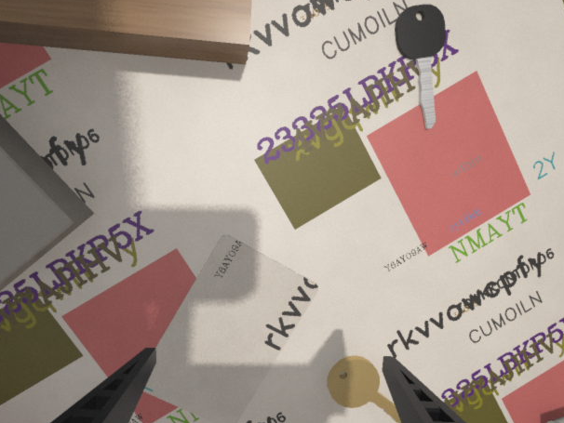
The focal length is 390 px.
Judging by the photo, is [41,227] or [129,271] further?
[129,271]

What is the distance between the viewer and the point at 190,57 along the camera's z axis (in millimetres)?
161

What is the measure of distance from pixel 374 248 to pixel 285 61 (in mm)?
97

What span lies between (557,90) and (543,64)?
15 mm

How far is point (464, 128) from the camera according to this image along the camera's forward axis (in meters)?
0.19

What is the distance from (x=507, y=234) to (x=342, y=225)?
0.285 feet

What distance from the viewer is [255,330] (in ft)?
0.62

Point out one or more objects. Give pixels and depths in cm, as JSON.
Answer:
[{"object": "key", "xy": [357, 385], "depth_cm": 19.7}, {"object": "card", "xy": [228, 332], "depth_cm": 18.6}]

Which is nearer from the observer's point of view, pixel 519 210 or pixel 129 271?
pixel 129 271

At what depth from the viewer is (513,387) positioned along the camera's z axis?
21.4 centimetres

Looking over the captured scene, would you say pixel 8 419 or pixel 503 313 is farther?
pixel 503 313

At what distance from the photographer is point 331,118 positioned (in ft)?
0.58

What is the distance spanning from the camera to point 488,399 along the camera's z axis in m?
0.21

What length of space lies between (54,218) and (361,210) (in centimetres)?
13.1

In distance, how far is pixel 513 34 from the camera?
0.18 m

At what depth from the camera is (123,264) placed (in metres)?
0.17

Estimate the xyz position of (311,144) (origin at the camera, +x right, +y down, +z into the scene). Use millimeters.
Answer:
(13, -31, 178)

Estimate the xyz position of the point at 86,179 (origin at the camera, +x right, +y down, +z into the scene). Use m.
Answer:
(-0.085, -0.014, 0.168)
